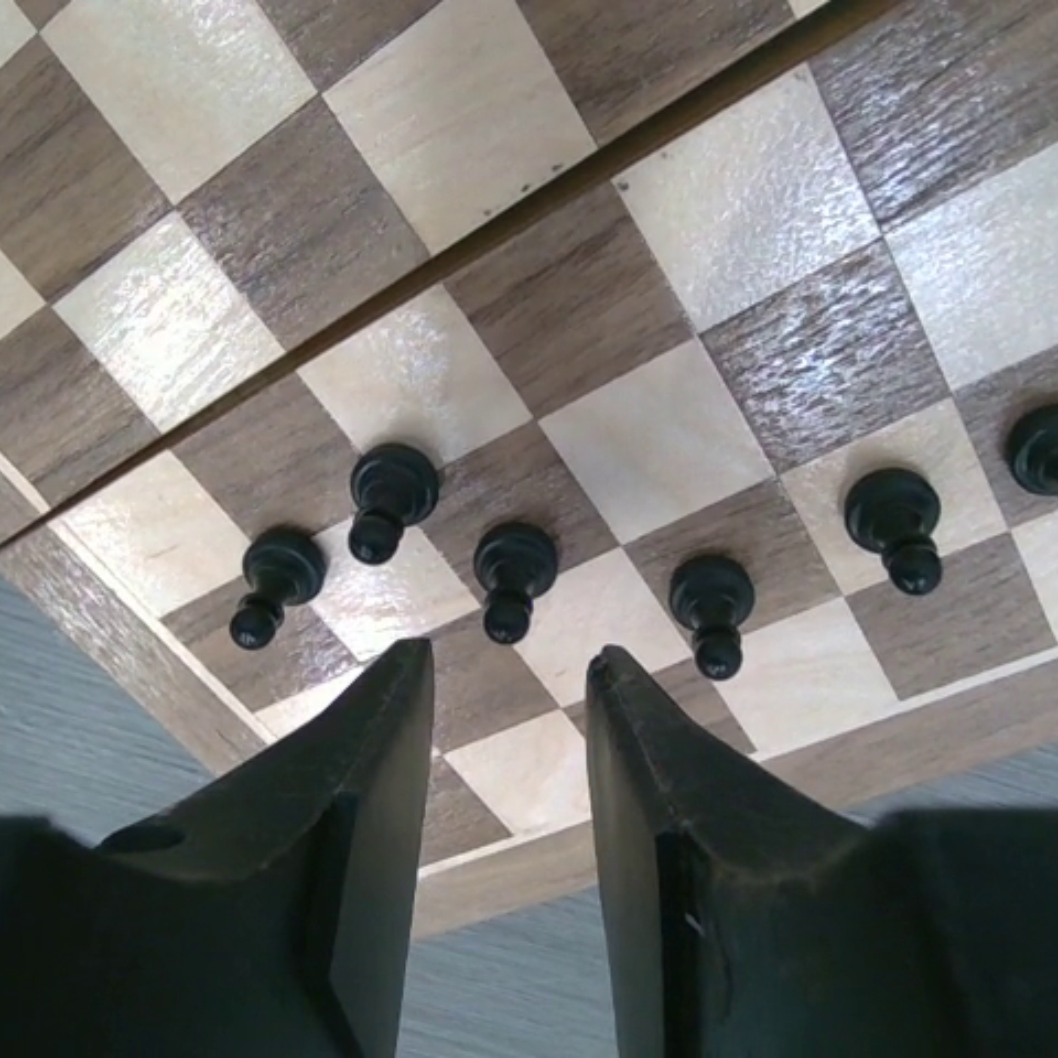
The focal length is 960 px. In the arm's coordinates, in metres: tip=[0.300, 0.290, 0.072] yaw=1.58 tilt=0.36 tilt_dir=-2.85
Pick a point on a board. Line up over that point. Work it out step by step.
Board: at (944, 241)
Where the gripper would land: (512, 604)
Gap right in the image ≈ 0.063 m
Gap up in the image ≈ 0.058 m
Image right, in the arm's axes = (cos(yaw), sin(yaw)) = (cos(1.58), sin(1.58)) = (-0.009, 1.000)
Image up, in the arm's axes = (-sin(yaw), cos(yaw)) = (-1.000, -0.009)
Move = gap right × image right + gap up × image up = 0.063 × (-0.009, 1.000) + 0.058 × (-1.000, -0.009) = (-0.059, 0.062) m
Goal = tip + move = (0.300, 0.290) + (-0.059, 0.062) = (0.241, 0.352) m
Distance to move = √((-0.059)² + 0.062²) = 0.086 m
Lined up before the move (within 0.02 m)? 0.086 ≥ 0.02, so no
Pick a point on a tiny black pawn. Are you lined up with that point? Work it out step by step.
Tiny black pawn: at (710, 589)
Where the gripper would land: (512, 604)
Gap right in the image ≈ 0.034 m
Gap up in the image ≈ -0.002 m
Image right, in the arm's axes = (cos(yaw), sin(yaw)) = (cos(1.58), sin(1.58)) = (-0.009, 1.000)
Image up, in the arm's axes = (-sin(yaw), cos(yaw)) = (-1.000, -0.009)
Move = gap right × image right + gap up × image up = 0.034 × (-0.009, 1.000) + (-0.002) × (-1.000, -0.009) = (0.002, 0.034) m
Goal = tip + move = (0.300, 0.290) + (0.002, 0.034) = (0.302, 0.324) m
Distance to move = √(0.002² + 0.034²) = 0.034 m
Lined up (within 0.02 m)? 0.034 ≥ 0.02, so no
